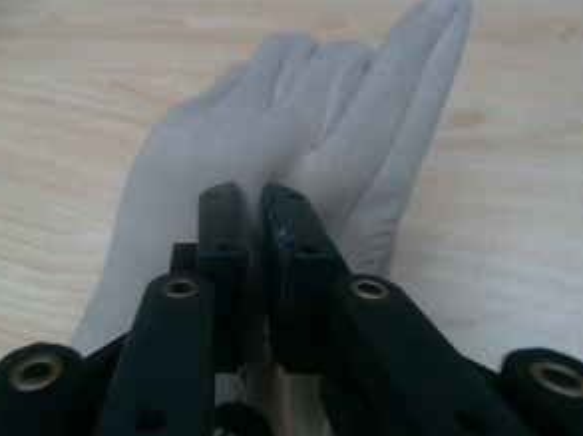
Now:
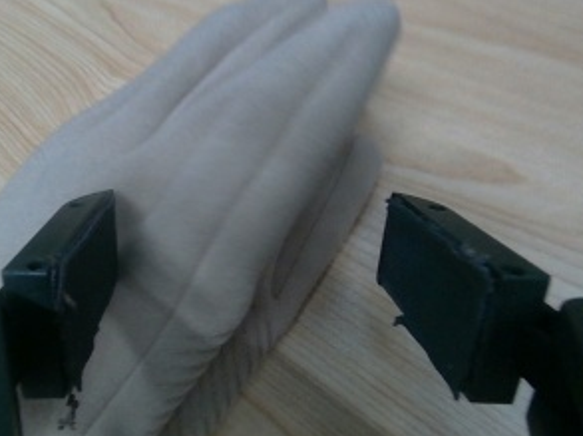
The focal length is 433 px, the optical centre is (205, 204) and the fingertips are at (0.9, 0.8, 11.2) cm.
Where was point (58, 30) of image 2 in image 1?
[86, 113]
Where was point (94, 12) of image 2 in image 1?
[110, 91]
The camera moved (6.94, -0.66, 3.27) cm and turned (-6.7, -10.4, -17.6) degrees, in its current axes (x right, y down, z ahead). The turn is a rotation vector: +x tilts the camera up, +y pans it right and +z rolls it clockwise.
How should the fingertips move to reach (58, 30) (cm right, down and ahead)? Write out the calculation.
Match in image 1: (86, 113)
Lens distortion: small
Without the rotation = (86, 113) rotated by (6.7, 10.4, 17.6) degrees = (204, 42)
Parallax in x = 204 - 58 = 146 px
Pixels from centre = 204 - 205 = -1 px
Depth = (focal length × move right - pixels from centre × move ahead) / parallax = (433 × 6.94 - (-1) × 3.27) / 146 = (3005.02 - (-3.27)) / 146 = 3008.29 / 146 = 20.6 cm
Right of the camera = (x - centre x) × depth / focal length = (58 - 205) × 20.6 / 433 = -7.0 cm
Down from the camera = (y - centre y) × depth / focal length = (30 - 204) × 20.6 / 433 = -8.3 cm
Offset = (right, down, depth) - fingertips = (-7.0, -8.3, 20.6) - (0.9, 0.8, 11.2) = (-7.9, -9.1, 9.4) cm
Would closing now pinch that exact spot? no
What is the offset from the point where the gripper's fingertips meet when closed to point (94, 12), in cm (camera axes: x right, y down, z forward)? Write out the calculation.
Match in image 1: (110, 91)
Lens distortion: small
Without the rotation = (110, 91) rotated by (6.7, 10.4, 17.6) degrees = (234, 26)
Parallax in x = 234 - 94 = 140 px
Pixels from centre = 234 - 205 = 29 px
Depth = (focal length × move right - pixels from centre × move ahead) / parallax = (433 × 6.94 - 29 × 3.27) / 140 = (3005.02 - 94.83) / 140 = 2910.19 / 140 = 20.8 cm
Right of the camera = (x - centre x) × depth / focal length = (94 - 205) × 20.8 / 433 = -5.3 cm
Down from the camera = (y - centre y) × depth / focal length = (12 - 204) × 20.8 / 433 = -9.2 cm
Offset = (right, down, depth) - fingertips = (-5.3, -9.2, 20.8) - (0.9, 0.8, 11.2) = (-6.2, -10.0, 9.6) cm
Would closing now pinch that exact spot? no
